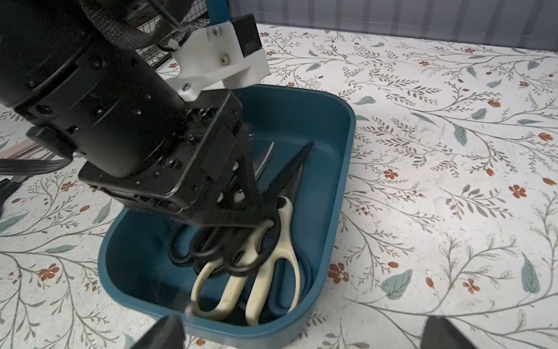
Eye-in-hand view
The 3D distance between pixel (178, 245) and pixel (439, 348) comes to 26.9 cm.
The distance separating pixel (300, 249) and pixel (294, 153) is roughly 12.3 cm.
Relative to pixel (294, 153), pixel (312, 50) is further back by 17.8 cm.
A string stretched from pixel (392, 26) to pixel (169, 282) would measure 54.5 cm.
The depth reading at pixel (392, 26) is 57.5 cm.
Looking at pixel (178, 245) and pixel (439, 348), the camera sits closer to pixel (439, 348).
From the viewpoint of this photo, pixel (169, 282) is 29.2 cm away.
